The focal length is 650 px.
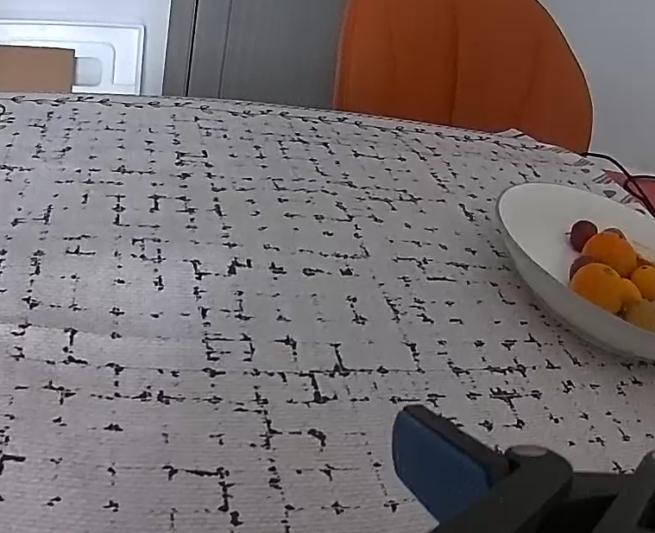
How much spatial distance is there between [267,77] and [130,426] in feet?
5.564

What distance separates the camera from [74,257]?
0.333 meters

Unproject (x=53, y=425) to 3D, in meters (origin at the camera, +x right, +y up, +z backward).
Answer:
(-0.109, -0.066, -0.238)

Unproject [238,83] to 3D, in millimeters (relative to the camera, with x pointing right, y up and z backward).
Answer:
(-248, 535, -1815)

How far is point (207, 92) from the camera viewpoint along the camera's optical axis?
5.919 feet

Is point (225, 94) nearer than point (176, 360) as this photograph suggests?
No

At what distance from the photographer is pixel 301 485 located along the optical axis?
0.250 m

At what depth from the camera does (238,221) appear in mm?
406

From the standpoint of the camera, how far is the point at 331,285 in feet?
1.237

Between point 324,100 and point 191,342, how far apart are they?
66.96 inches

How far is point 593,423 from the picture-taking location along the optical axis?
0.322 m

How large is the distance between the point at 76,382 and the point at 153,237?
123mm

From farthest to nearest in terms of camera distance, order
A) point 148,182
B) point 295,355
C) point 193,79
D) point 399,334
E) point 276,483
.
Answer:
point 193,79 > point 148,182 > point 399,334 > point 295,355 > point 276,483

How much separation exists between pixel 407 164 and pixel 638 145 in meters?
0.919

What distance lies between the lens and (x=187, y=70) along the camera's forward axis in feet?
5.743

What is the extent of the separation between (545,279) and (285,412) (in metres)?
0.185

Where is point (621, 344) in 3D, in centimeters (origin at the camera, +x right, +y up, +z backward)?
(18.2, -4.6, -36.1)

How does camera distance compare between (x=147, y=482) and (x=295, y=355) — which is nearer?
(x=147, y=482)

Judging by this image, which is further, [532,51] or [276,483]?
[532,51]

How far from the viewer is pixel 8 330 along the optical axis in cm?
27.7

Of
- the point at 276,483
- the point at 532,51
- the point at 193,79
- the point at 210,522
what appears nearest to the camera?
the point at 210,522

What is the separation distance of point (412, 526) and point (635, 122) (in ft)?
4.089

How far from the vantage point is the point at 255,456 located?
0.846 ft
